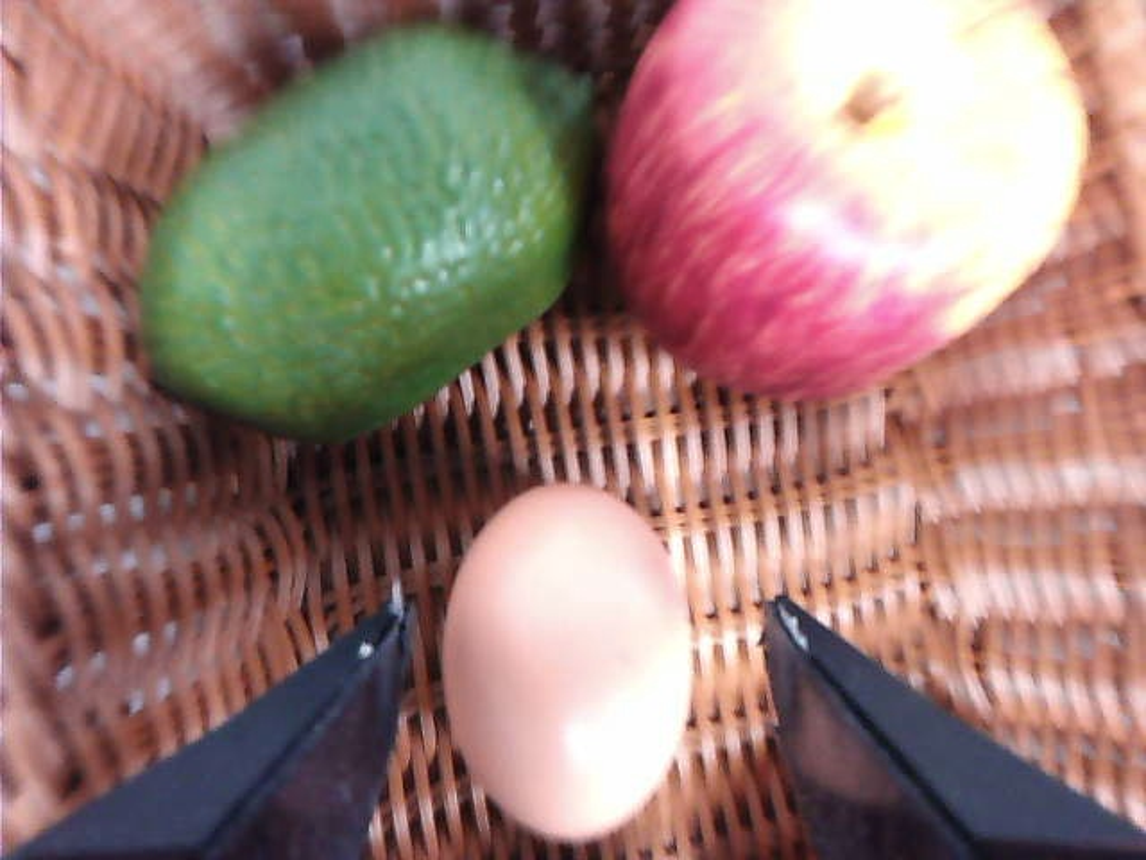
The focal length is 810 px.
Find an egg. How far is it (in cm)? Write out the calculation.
Position in the image: (568, 653)
Opposite edges: (443, 663), (692, 663)
Size in pixels = 692 - 443 = 249 px
Physical size ~ 4.3 cm
Distance from the camera = focal length * physical size / size in pixels = 810 * 4.3 / 249 = 14.0 cm
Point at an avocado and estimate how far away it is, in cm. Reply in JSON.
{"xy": [367, 224], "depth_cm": 11.7}
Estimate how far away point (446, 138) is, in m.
0.120
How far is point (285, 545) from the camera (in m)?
0.159
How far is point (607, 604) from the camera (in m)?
0.133
